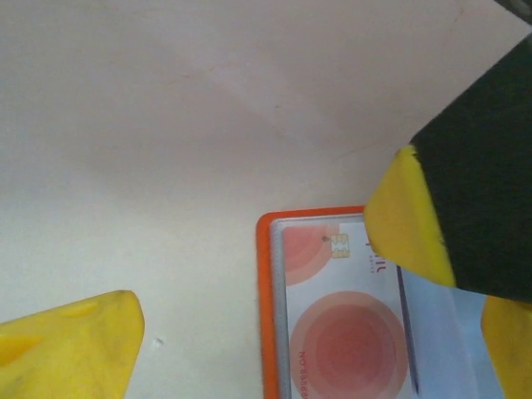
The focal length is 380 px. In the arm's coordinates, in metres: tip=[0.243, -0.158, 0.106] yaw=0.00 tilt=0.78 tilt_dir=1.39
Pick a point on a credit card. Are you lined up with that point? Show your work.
Credit card: at (349, 332)
Going straight down, the gripper lands at: (278, 301)
Error right in the image ≈ 0.034 m
Error up in the image ≈ -0.015 m
Image right, in the arm's axes = (cos(yaw), sin(yaw)) = (cos(0.00), sin(0.00)) = (1.000, 0.000)
Image up, in the arm's axes = (-sin(yaw), cos(yaw)) = (0.000, 1.000)
Move = error right × image right + error up × image up = 0.034 × (1.000, 0.000) + (-0.015) × (0.000, 1.000) = (0.034, -0.015) m
Goal = tip + move = (0.243, -0.158) + (0.034, -0.015) = (0.277, -0.173) m
Distance to move = √(0.034² + (-0.015)²) = 0.037 m
Lined up (within 0.02 m)? 0.037 ≥ 0.02, so no
